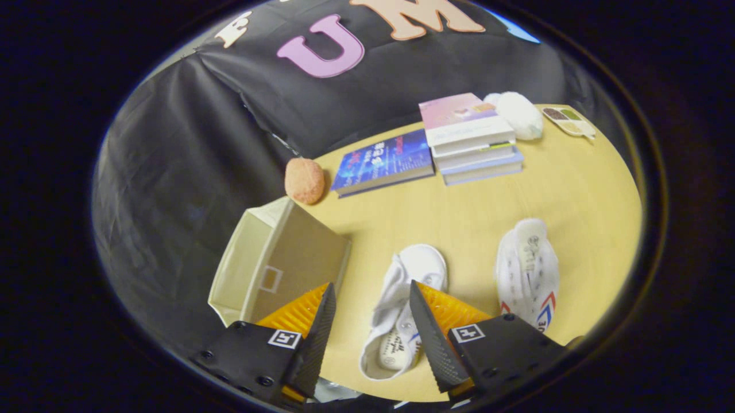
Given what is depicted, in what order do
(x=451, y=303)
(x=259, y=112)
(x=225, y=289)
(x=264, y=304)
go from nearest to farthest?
1. (x=451, y=303)
2. (x=264, y=304)
3. (x=225, y=289)
4. (x=259, y=112)

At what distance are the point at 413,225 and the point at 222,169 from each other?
2.546 feet

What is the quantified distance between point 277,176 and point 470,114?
837mm

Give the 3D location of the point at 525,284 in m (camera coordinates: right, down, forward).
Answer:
(0.164, 0.087, 0.139)

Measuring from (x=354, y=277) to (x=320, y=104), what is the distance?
734 mm

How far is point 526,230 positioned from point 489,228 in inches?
4.02

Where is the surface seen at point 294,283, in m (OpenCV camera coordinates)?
(-0.119, 0.120, 0.251)

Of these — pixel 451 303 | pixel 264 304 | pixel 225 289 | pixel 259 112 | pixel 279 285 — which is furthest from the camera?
pixel 259 112

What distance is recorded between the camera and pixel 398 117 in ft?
2.080

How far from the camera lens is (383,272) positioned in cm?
30.8

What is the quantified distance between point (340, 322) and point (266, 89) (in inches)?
37.67

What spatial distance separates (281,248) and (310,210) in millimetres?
293

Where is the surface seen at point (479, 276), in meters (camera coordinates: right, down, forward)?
(0.154, 0.103, 0.228)

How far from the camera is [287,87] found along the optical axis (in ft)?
1.754

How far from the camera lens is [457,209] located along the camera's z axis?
12.13 inches

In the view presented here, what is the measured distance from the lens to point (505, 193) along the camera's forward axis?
0.900ft

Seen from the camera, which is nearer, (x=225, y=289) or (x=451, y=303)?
(x=451, y=303)

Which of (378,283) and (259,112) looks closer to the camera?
(378,283)

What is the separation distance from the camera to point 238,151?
2.077 ft

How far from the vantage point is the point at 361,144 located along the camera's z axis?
61.7 cm

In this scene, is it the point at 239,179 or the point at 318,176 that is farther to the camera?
the point at 239,179

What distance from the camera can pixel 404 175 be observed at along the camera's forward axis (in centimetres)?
39.0

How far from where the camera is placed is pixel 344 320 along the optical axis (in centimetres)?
28.4
